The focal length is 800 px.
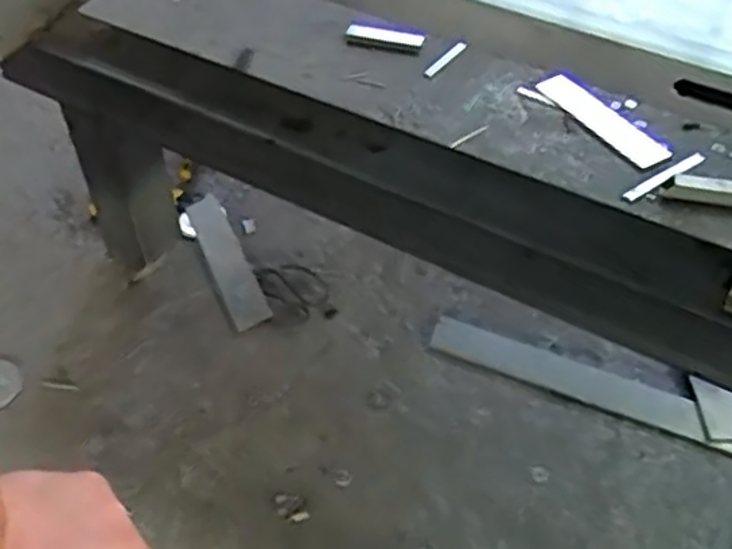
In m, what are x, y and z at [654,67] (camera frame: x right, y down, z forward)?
(0.235, -0.170, 0.667)

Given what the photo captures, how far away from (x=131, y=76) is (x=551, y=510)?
66.7cm

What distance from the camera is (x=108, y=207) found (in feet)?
3.396

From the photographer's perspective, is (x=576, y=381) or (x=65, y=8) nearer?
(x=65, y=8)

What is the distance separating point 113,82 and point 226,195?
15.73 inches

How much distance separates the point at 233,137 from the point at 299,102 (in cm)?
7.6

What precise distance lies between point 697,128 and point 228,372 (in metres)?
0.821

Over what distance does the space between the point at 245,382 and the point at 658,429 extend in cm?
50.2

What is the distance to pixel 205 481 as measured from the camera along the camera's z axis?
3.018 ft

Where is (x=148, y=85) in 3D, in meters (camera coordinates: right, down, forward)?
(-0.233, -0.202, 0.831)

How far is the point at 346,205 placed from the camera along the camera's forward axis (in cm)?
77.8

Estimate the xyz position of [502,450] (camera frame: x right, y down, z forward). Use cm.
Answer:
(15.9, 20.5, 95.8)

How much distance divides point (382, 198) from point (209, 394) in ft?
1.323

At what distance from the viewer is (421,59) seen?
1.373 meters

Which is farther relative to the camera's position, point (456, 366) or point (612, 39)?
point (456, 366)

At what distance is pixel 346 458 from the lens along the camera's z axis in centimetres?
93.1

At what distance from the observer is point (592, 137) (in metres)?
1.337

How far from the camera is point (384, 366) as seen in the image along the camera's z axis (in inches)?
40.04

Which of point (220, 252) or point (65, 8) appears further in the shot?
point (220, 252)

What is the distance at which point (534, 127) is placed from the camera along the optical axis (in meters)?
1.310

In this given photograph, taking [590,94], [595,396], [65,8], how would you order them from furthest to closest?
1. [590,94]
2. [595,396]
3. [65,8]

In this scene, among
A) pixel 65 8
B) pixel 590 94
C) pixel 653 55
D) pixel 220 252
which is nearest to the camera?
pixel 653 55

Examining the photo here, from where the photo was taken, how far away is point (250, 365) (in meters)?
1.027
